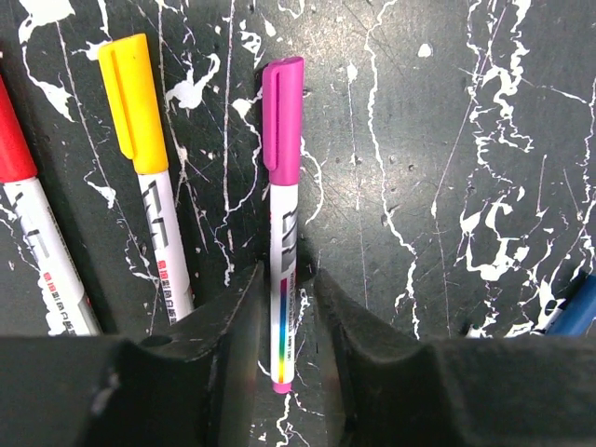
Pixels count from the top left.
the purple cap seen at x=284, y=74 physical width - 12 millimeters
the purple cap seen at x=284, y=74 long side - 41 millimeters
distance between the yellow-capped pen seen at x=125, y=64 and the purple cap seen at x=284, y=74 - 47 millimeters
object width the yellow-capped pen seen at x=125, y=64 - 14 millimeters
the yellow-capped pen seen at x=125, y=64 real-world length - 39 millimeters
